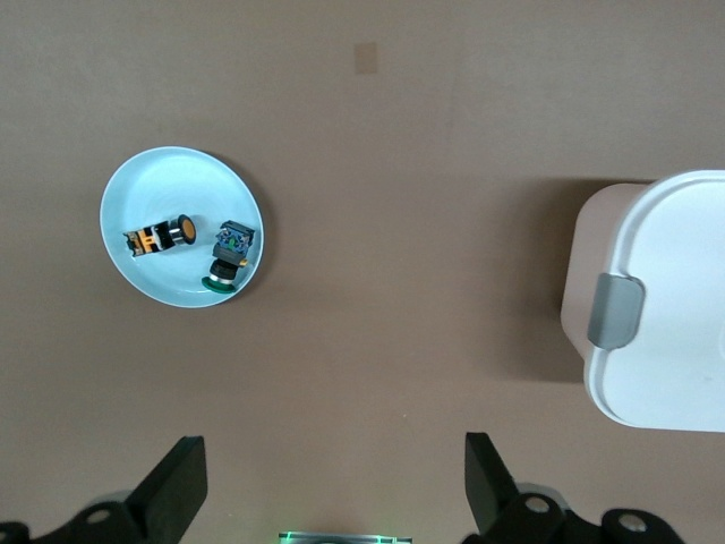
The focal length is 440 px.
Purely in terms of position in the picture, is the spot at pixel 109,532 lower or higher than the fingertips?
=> lower
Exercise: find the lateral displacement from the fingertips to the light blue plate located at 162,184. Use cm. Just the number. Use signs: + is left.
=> +22.2
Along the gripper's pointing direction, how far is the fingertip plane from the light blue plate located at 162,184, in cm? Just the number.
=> 34.5
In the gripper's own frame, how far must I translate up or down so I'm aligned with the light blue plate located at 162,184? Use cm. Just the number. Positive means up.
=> +13.8
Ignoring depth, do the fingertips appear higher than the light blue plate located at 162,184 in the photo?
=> no
